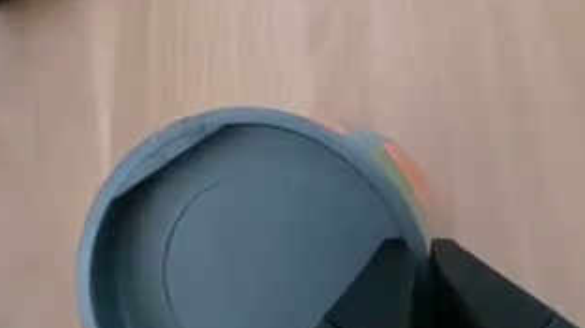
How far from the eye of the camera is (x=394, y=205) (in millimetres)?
103

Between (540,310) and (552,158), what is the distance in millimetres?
97

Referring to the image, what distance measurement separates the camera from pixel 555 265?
0.15 meters

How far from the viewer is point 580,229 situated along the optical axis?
0.492ft

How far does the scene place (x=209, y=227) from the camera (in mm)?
119

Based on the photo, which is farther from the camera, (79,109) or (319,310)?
(79,109)

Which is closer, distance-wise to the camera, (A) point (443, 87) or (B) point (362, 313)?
(B) point (362, 313)

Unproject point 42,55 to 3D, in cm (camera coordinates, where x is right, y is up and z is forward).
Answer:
(-18.3, 8.0, 47.7)

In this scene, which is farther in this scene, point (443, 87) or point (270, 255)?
point (443, 87)

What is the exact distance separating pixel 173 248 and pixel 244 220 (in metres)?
0.02

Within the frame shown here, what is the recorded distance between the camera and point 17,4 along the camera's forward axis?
512mm

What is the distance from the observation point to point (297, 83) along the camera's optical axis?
0.20 meters

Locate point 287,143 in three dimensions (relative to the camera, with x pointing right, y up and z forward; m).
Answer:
(-0.001, 0.004, 0.112)

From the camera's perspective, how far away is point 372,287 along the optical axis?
0.270 feet

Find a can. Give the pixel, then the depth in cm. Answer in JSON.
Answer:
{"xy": [239, 253], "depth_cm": 11.8}

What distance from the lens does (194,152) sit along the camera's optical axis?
4.61 inches

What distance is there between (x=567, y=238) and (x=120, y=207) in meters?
0.11

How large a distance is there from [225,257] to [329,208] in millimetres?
23
